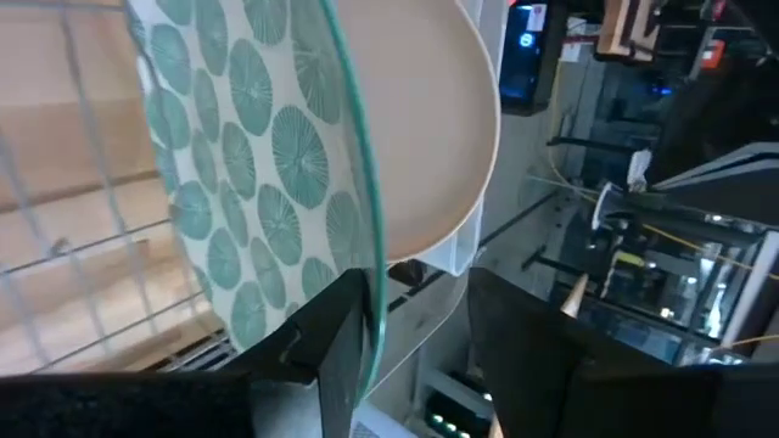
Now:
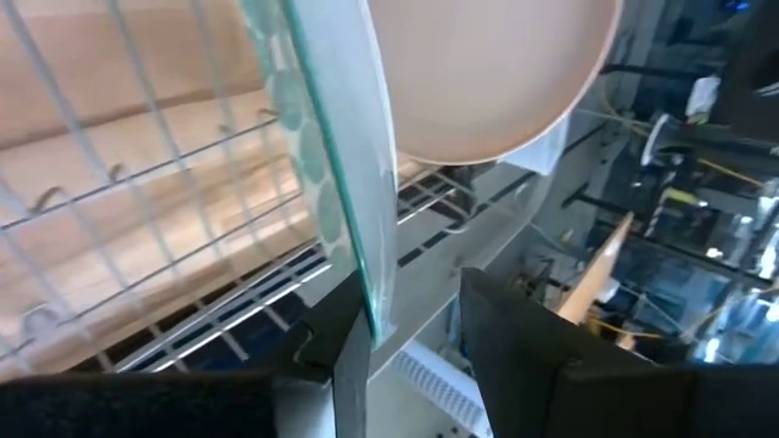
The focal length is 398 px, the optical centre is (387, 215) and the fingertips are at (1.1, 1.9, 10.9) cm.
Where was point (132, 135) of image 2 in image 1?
[79, 211]
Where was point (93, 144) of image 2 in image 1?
[39, 219]
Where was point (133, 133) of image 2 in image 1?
[81, 209]
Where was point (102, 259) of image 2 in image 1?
[27, 335]
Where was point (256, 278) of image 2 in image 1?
[193, 353]
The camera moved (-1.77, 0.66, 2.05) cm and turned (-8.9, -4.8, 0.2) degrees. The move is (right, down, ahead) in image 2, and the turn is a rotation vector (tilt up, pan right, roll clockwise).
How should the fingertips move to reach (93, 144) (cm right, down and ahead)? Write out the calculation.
Same point in image 1: (39, 219)
Lens distortion: small, but the parallax is too slight for a reliable depth
Depth by eye ≈ 20.2 cm
Right of the camera ≈ -15.2 cm
Down from the camera ≈ -3.7 cm
From the fingertips = (right, down, depth) − fingertips = (-15.2, -3.7, 20.2) − (1.1, 1.9, 10.9) = (-16.3, -5.6, 9.3) cm
Between the fingers? no
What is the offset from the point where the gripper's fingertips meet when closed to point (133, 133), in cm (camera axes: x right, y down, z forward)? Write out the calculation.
Same point in image 1: (81, 209)
Lens distortion: small, but the parallax is too slight for a reliable depth
Depth by eye ≈ 21.4 cm
Right of the camera ≈ -13.8 cm
Down from the camera ≈ -4.5 cm
From the fingertips = (right, down, depth) − fingertips = (-13.8, -4.5, 21.4) − (1.1, 1.9, 10.9) = (-14.9, -6.4, 10.5) cm
Between the fingers? no
